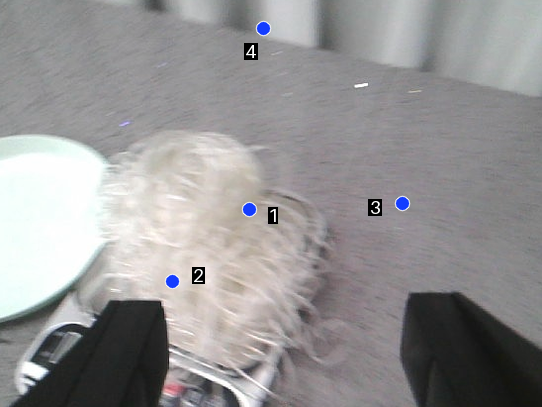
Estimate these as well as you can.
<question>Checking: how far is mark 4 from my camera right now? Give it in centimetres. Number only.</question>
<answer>62.0</answer>
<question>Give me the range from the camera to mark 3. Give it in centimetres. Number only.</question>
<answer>43.8</answer>
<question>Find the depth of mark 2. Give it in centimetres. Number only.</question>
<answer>28.9</answer>
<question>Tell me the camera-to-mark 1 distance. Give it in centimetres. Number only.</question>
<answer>30.8</answer>
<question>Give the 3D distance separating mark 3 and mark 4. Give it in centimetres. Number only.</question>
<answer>31.4</answer>
